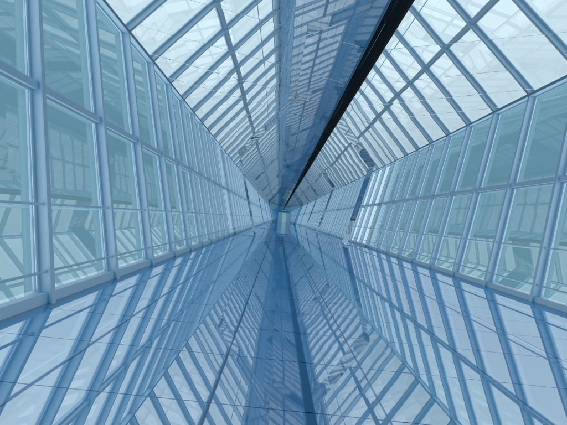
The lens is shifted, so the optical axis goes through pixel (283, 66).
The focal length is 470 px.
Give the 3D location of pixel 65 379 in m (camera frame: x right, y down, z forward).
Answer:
(-1.28, 1.85, 2.76)

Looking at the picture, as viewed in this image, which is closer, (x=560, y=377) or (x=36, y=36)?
(x=560, y=377)

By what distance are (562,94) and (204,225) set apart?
30.8 meters

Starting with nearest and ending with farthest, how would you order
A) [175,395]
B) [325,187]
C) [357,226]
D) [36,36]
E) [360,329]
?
[175,395]
[360,329]
[36,36]
[357,226]
[325,187]

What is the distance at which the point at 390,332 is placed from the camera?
482 centimetres

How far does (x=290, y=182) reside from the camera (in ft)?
116

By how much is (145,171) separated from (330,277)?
1654 cm

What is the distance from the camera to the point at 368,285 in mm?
8463

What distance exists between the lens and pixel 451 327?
17.7ft

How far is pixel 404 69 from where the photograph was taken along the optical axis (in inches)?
323

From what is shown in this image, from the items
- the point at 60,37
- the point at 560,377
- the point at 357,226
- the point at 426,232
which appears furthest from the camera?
the point at 60,37

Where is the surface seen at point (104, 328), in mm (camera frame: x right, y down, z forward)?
(-1511, 2218, 3967)

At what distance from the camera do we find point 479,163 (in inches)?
1268

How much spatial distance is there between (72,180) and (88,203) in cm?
299

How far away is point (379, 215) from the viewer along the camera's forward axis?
24098 mm

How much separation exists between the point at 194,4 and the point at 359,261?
10.1m

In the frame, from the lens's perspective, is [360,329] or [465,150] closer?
[360,329]

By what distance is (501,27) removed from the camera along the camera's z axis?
6645 mm

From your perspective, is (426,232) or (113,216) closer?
(113,216)

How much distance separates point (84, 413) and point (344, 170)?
25.7 metres

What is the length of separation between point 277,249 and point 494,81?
9.73 meters

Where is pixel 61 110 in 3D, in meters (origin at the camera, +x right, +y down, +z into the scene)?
(-15.66, 3.10, 33.10)

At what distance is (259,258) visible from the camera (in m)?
12.0
